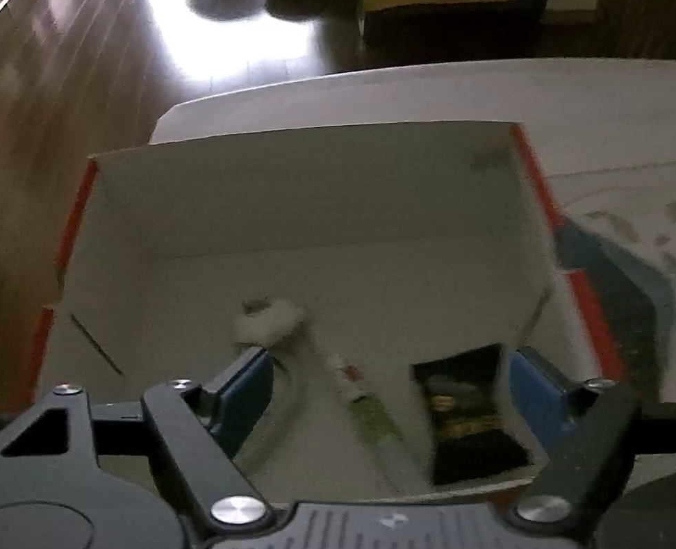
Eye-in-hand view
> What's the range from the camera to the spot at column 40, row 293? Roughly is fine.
About 134 centimeters.
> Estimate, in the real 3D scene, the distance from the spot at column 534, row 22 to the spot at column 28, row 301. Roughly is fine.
My estimate is 218 centimeters.
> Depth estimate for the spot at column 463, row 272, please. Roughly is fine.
Approximately 37 centimeters.
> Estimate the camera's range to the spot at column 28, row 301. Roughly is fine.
Maybe 133 centimeters.
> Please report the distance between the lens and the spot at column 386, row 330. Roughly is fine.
It's roughly 34 centimeters from the lens.
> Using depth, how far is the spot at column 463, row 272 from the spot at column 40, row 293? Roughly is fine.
About 137 centimeters, straight-line.
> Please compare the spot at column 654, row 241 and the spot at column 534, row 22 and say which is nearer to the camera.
Pretty sure it's the spot at column 654, row 241.
